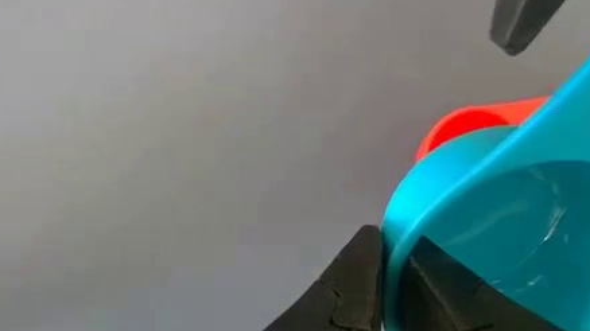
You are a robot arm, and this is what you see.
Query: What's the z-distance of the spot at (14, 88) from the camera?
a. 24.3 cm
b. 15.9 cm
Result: a
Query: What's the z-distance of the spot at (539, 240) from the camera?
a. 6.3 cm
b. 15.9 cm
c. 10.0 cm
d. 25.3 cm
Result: c
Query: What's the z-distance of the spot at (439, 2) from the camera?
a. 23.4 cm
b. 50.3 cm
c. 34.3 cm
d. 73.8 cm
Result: a
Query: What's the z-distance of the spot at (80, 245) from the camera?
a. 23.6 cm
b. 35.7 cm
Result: a
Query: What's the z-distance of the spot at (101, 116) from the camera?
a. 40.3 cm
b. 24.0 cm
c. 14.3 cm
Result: b
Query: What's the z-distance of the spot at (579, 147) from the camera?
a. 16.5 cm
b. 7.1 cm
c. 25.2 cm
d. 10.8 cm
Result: b
